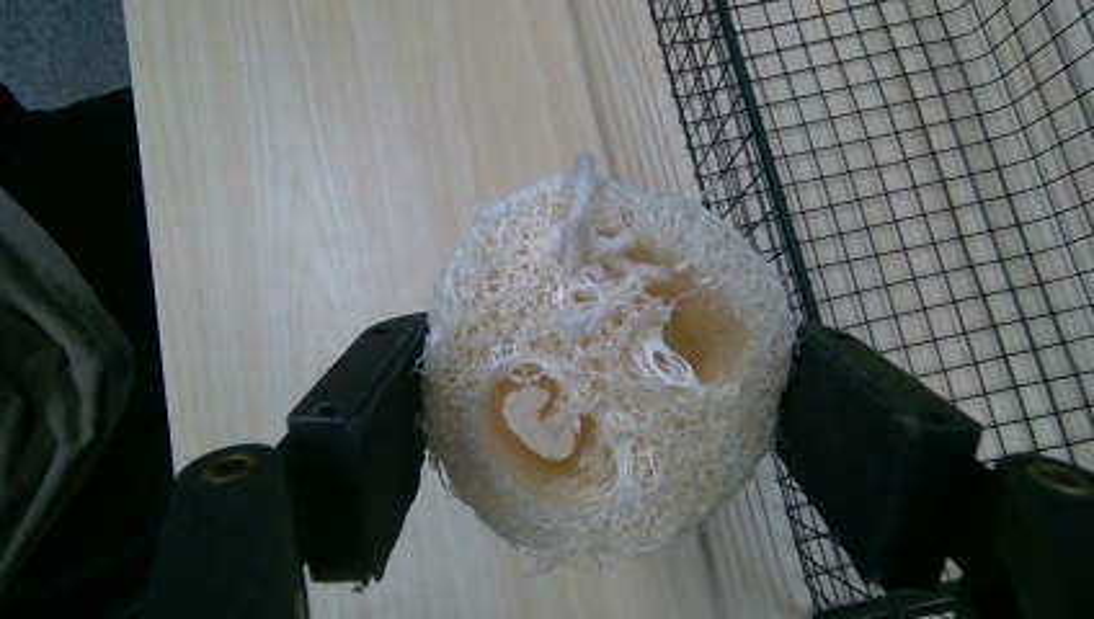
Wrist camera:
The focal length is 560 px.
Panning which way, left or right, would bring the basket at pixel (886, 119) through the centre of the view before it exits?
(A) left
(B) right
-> B
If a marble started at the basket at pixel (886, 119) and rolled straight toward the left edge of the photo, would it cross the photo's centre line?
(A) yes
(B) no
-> A
